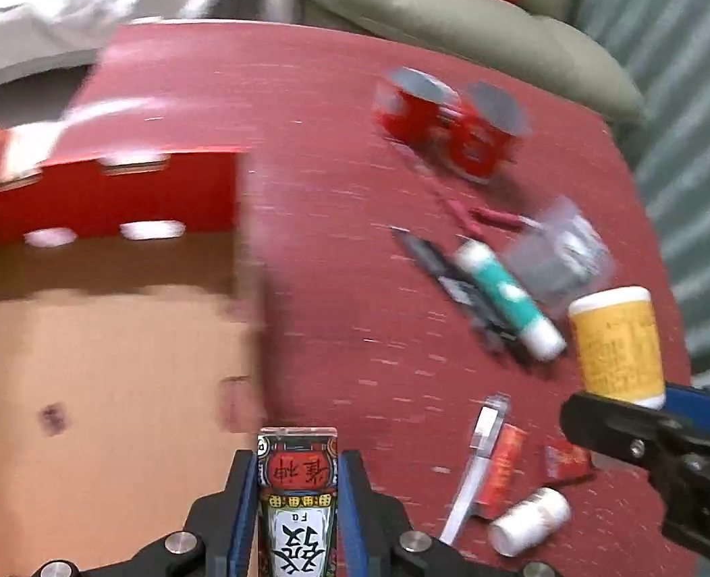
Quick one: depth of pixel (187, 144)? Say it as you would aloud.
Three hundred forty-eight millimetres
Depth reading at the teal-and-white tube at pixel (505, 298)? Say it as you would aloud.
Three hundred twenty-one millimetres
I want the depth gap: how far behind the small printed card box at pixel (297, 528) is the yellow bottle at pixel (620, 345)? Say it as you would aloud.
Twenty-three millimetres
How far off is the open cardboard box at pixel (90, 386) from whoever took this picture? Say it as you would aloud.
Two hundred thirty-six millimetres
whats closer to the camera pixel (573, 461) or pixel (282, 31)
Pixel (573, 461)
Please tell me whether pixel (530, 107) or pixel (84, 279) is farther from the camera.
Pixel (530, 107)
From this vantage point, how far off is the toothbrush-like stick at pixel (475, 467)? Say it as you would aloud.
Two hundred eighty-one millimetres
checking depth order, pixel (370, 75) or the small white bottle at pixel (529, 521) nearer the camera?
The small white bottle at pixel (529, 521)
